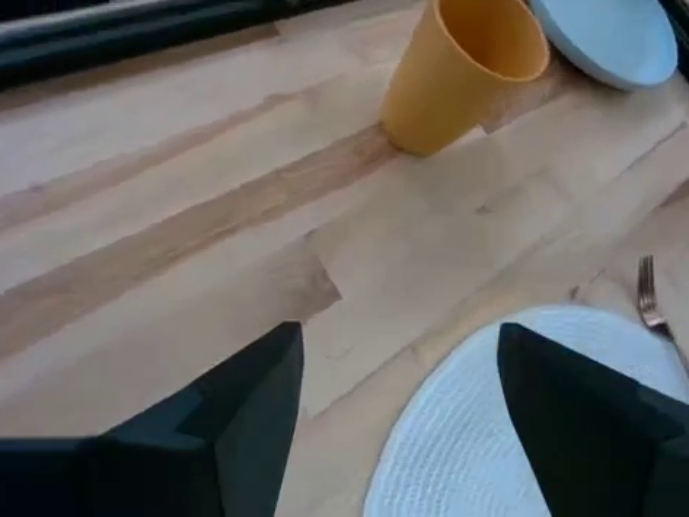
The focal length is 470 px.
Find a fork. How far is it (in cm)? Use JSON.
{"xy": [653, 319], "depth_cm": 38.4}
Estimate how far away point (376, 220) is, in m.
0.318
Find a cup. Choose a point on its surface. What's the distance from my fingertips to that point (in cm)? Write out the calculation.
Where the fingertips would meet: pixel (401, 341), depth ≈ 11.0 cm
Cup: pixel (439, 92), depth ≈ 28.2 cm
Ahead = object depth - fingertip depth = 28.2 - 11.0 = 17.2 cm
Right of the fingertips ≈ 3.8 cm
Down from the fingertips ≈ -11.9 cm
Distance = sqrt(ahead^2 + right^2 + down^2) = sqrt(17.2^2 + 3.8^2 + (-11.9)^2) = 21.3 cm
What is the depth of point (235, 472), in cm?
6.4
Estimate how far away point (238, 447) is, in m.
0.065
